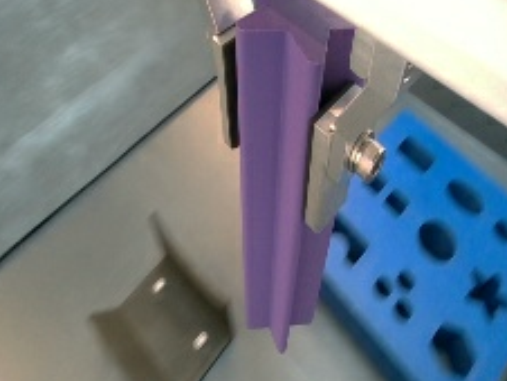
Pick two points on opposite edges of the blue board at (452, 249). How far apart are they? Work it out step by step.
True size ≈ 22.9 cm
Endpoints: (368, 348), (503, 192)
Size in pixels = sqrt((503 - 368)^2 + (348 - 192)^2) = 206 px
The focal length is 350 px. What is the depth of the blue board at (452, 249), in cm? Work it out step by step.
Depth = focal length * true size / size in pixels = 350 * 22.9 / 206 = 38.9 cm
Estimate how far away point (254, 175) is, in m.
0.144
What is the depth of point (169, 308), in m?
0.414
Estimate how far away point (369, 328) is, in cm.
36.0
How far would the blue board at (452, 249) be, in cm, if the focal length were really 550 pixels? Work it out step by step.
Depth = focal length * true size / size in pixels = 550 * 22.9 / 206 = 61.1 cm
